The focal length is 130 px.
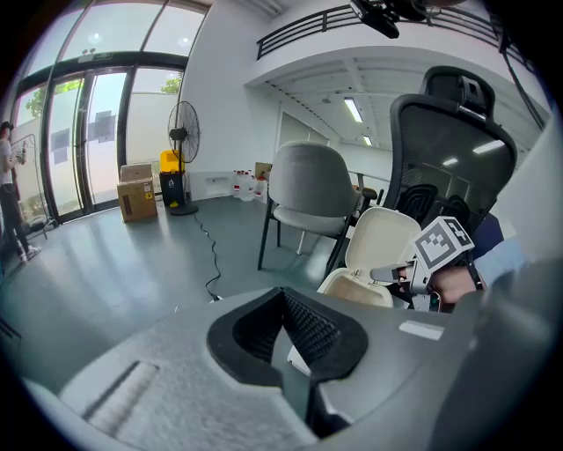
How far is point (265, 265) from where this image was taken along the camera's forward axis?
96.3 centimetres

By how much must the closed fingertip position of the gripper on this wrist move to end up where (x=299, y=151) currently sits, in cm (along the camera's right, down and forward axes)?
(5.6, -29.3, 30.3)

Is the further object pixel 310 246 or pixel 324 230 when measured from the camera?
pixel 310 246

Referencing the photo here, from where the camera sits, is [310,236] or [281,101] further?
[281,101]

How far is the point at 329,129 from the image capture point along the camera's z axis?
469.7cm

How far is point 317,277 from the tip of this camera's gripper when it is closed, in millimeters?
904

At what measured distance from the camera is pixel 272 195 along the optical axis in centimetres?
64.7

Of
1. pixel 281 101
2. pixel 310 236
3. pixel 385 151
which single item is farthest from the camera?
pixel 385 151

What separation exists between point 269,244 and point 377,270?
1.046 m

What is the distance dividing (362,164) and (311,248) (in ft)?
18.721

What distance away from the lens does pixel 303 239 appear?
1106mm

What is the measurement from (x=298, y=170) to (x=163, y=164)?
2396mm

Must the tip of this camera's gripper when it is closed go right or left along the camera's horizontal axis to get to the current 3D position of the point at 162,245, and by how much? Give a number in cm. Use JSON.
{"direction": "left", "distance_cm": 106.1}

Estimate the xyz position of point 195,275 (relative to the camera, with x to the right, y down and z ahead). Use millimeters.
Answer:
(-561, 345, 759)

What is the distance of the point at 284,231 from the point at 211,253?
816 millimetres

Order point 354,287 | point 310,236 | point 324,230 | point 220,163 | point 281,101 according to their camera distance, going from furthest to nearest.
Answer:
point 281,101, point 220,163, point 310,236, point 324,230, point 354,287

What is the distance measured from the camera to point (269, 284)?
809 mm

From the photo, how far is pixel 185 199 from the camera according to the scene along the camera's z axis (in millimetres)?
2112

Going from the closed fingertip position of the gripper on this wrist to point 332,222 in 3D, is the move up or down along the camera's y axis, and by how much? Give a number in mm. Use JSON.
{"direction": "up", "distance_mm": 58}

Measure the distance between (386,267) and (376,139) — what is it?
6195mm

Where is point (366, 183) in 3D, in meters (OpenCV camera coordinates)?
(3.674, -1.696, 4.991)

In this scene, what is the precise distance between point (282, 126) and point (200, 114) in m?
2.249

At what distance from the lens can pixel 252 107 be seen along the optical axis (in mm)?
2350

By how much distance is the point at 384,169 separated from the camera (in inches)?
173.35

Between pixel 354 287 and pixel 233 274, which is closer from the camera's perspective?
pixel 354 287

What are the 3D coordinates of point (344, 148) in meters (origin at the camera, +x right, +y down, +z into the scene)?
(2.953, -3.466, 5.332)

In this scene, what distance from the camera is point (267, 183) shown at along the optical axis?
2.546 metres
